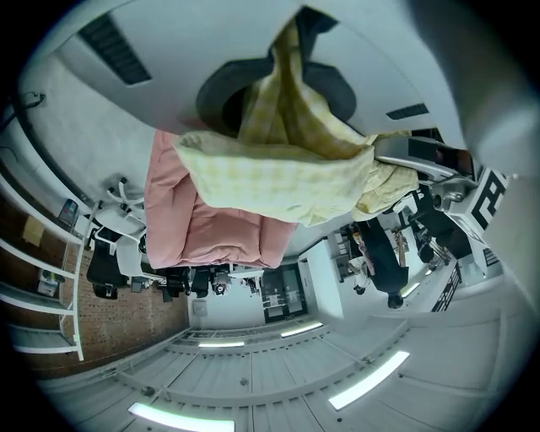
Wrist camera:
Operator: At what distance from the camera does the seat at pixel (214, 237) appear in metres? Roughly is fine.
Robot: 0.5
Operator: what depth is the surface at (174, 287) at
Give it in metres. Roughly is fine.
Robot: 2.3
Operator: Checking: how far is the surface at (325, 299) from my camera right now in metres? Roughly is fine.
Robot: 3.5
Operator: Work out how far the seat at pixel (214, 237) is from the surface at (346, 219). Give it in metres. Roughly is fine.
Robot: 3.0
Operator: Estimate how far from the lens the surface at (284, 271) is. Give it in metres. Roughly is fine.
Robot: 5.4
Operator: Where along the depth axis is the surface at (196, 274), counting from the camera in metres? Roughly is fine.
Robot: 2.2
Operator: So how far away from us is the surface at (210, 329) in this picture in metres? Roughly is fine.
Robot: 3.8
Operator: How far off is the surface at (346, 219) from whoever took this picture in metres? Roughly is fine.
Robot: 2.7
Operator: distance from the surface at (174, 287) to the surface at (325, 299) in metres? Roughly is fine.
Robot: 4.2
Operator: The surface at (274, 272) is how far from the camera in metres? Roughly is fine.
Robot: 5.3
